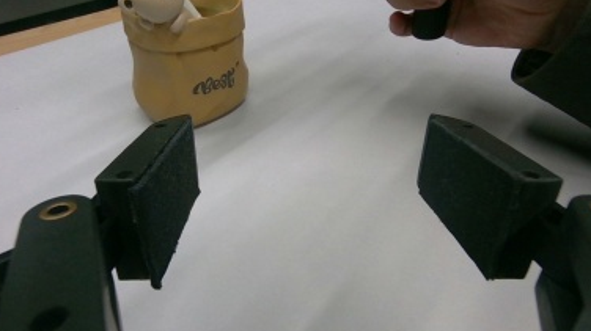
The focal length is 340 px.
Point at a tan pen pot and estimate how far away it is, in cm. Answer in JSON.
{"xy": [190, 69], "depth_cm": 21.8}
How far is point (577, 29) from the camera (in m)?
0.191
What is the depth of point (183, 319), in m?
0.151
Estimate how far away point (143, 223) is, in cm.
7.5
